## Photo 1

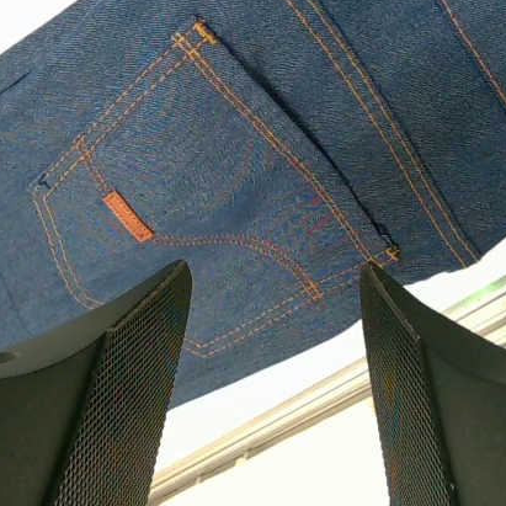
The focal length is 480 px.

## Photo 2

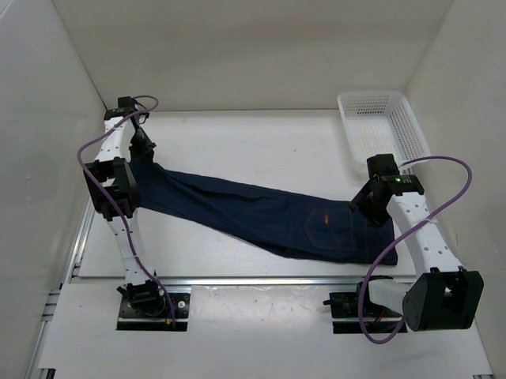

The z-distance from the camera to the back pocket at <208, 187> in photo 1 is 23.4 centimetres.
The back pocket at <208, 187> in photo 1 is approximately 14.5 centimetres in width.
